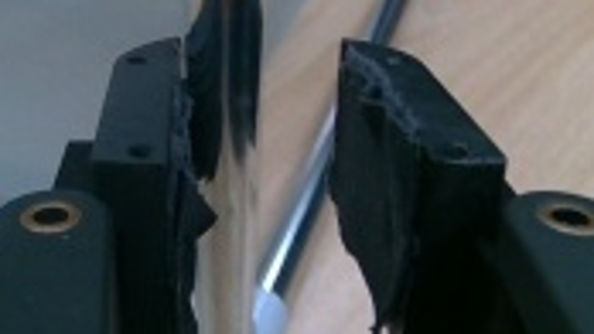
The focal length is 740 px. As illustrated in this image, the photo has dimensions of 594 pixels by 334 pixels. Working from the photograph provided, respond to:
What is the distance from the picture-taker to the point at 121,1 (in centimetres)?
25.2

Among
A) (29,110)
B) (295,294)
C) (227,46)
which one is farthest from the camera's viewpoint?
(29,110)

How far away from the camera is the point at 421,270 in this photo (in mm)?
84

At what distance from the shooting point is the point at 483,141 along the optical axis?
0.271 ft

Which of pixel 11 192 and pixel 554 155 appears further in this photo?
pixel 554 155

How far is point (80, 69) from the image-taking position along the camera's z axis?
0.224 metres

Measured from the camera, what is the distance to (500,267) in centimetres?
7.8

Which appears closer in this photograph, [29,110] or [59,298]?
[59,298]

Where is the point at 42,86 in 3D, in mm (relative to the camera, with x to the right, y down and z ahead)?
(-78, -24, 217)

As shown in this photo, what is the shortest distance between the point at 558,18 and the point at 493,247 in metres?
0.206

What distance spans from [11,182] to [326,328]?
89 millimetres

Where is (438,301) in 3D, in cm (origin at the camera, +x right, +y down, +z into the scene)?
(1.5, 1.4, 8.5)

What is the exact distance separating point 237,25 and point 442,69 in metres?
0.164

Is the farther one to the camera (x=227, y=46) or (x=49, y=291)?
(x=227, y=46)

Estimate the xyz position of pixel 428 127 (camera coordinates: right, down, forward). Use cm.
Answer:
(1.4, -0.4, 8.4)

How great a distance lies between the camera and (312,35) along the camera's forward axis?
24.7cm

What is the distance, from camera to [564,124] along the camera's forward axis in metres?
0.228

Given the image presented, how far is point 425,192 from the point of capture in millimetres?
81

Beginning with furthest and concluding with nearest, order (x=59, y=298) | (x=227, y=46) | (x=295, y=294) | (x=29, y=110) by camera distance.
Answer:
(x=29, y=110)
(x=295, y=294)
(x=227, y=46)
(x=59, y=298)

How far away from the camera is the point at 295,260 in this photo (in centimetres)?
18.4

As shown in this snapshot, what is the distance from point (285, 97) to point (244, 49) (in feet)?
0.452

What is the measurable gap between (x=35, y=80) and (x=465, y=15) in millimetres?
147
